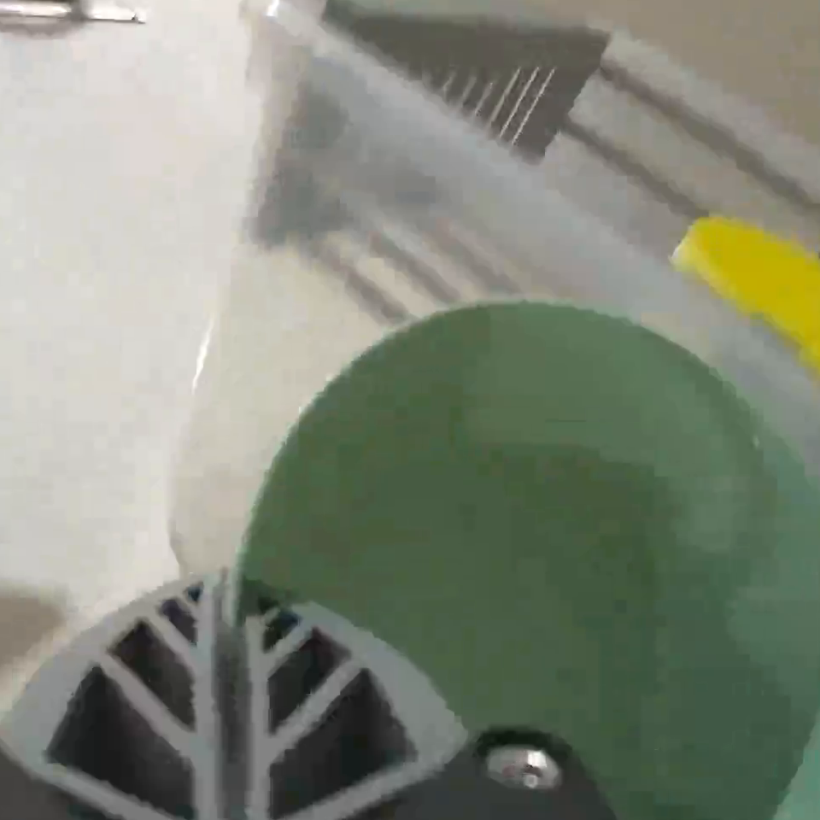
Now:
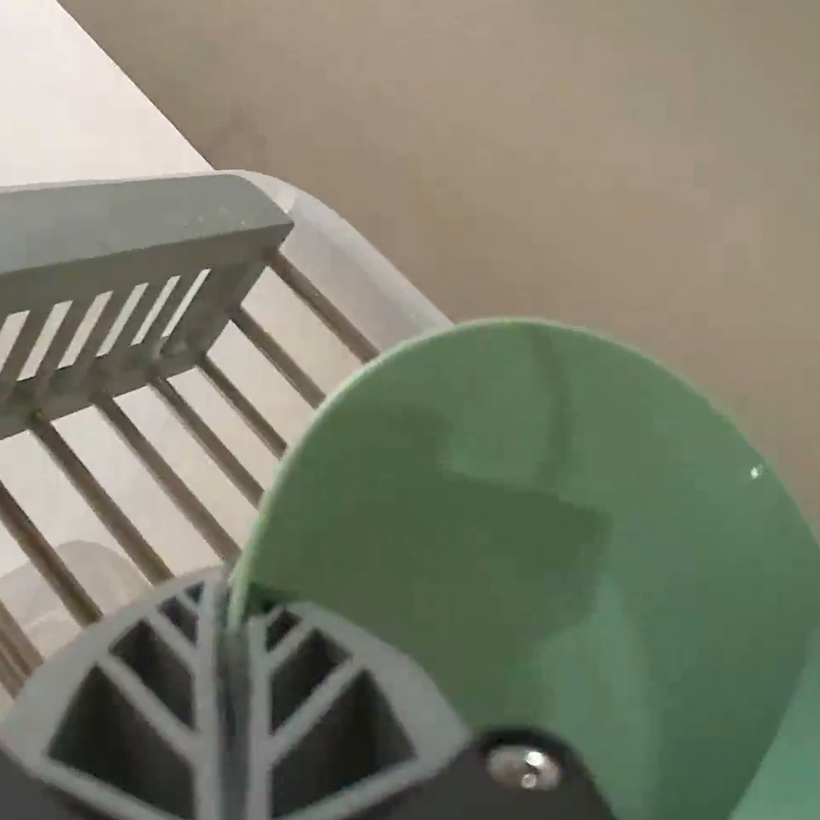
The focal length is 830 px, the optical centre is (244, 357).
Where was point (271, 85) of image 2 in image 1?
hidden
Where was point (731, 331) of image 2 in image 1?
out of view
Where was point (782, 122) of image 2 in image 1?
out of view
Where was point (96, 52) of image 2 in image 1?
hidden
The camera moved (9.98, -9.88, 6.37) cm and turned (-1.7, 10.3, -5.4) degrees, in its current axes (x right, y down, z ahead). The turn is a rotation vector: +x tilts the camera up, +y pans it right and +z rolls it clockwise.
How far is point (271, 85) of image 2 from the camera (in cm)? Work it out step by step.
Match in image 1: hidden, so can't triangulate
Depth by eye: about 113.9 cm
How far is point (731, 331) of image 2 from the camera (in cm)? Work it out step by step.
Match in image 1: out of view, so can't triangulate
Depth by eye: about 84.2 cm
